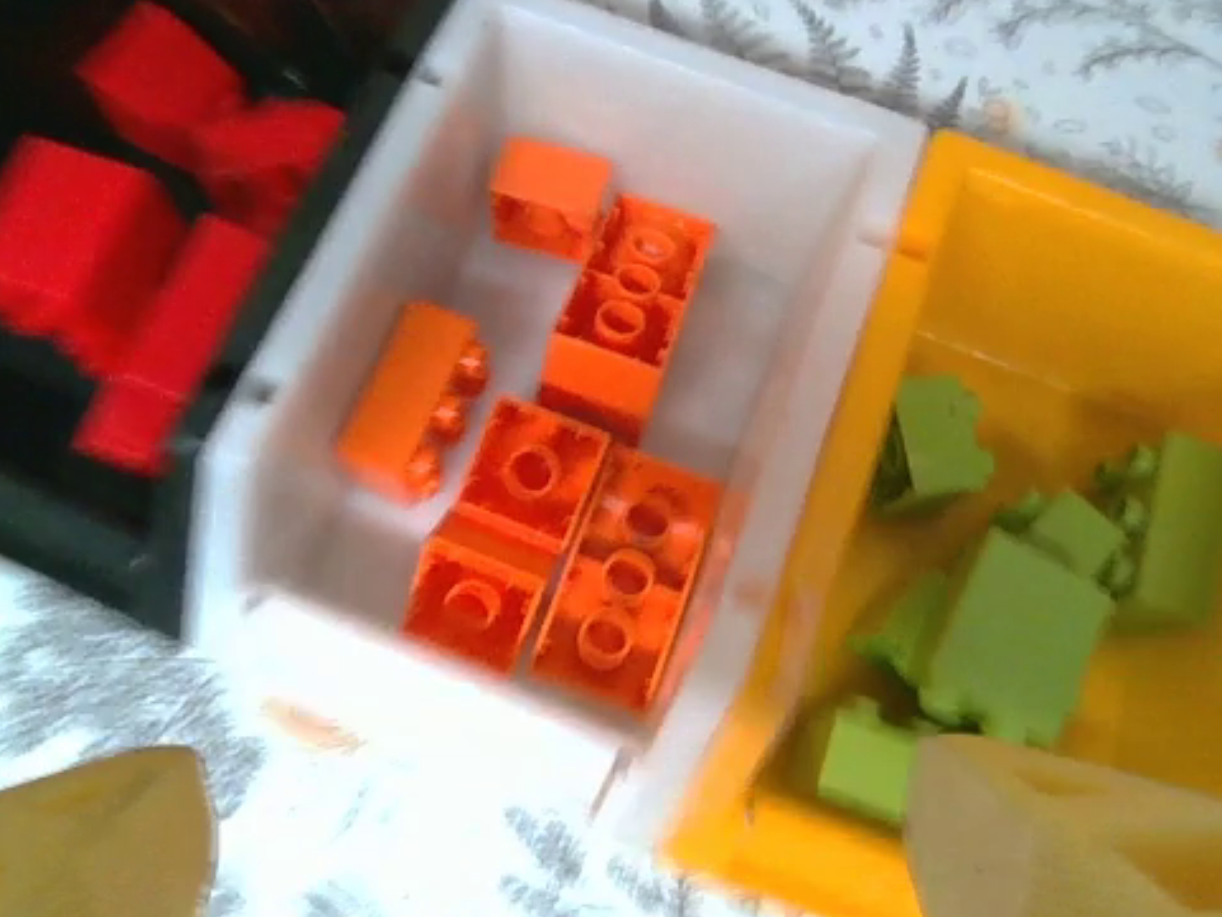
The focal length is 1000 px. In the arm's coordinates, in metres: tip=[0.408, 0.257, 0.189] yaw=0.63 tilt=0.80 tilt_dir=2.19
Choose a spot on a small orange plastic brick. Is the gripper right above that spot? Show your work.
Small orange plastic brick: at (407, 412)
Going straight down, the gripper lands at: (545, 789)
Gap right in the image ~ -0.034 m
Gap up in the image ~ 0.092 m
Image right, in the arm's axes = (cos(yaw), sin(yaw)) = (cos(0.63), sin(0.63)) = (0.808, 0.589)
Image up, in the arm's axes = (-sin(yaw), cos(yaw)) = (-0.589, 0.808)
Move = gap right * image right + gap up * image up = -0.034 * (0.808, 0.589) + 0.092 * (-0.589, 0.808) = (-0.082, 0.054) m
Goal = tip + move = (0.408, 0.257) + (-0.082, 0.054) = (0.326, 0.311) m
Distance to move = sqrt((-0.082)**2 + 0.054**2) = 0.098 m
Lined up (within 0.02 m)? 0.098 >= 0.02, so no
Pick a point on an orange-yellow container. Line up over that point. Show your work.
Orange-yellow container: at (1103, 321)
Going straight down, the gripper lands at: (545, 789)
Gap right in the image ~ 0.148 m
Gap up in the image ~ 0.113 m
Image right, in the arm's axes = (cos(yaw), sin(yaw)) = (cos(0.63), sin(0.63)) = (0.808, 0.589)
Image up, in the arm's axes = (-sin(yaw), cos(yaw)) = (-0.589, 0.808)
Move = gap right * image right + gap up * image up = 0.148 * (0.808, 0.589) + 0.113 * (-0.589, 0.808) = (0.053, 0.178) m
Goal = tip + move = (0.408, 0.257) + (0.053, 0.178) = (0.461, 0.435) m
Distance to move = sqrt(0.053**2 + 0.178**2) = 0.186 m
Lined up before moving (within 0.02 m)? 0.186 >= 0.02, so no
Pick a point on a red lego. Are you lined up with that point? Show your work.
Red lego: at (153, 80)
Going straight down, the gripper lands at: (545, 789)
Gap right in the image ~ -0.114 m
Gap up in the image ~ 0.200 m
Image right, in the arm's axes = (cos(yaw), sin(yaw)) = (cos(0.63), sin(0.63)) = (0.808, 0.589)
Image up, in the arm's axes = (-sin(yaw), cos(yaw)) = (-0.589, 0.808)
Move = gap right * image right + gap up * image up = -0.114 * (0.808, 0.589) + 0.200 * (-0.589, 0.808) = (-0.210, 0.094) m
Goal = tip + move = (0.408, 0.257) + (-0.210, 0.094) = (0.198, 0.351) m
Distance to move = sqrt((-0.210)**2 + 0.094**2) = 0.230 m
Lined up (within 0.02 m)? 0.230 >= 0.02, so no
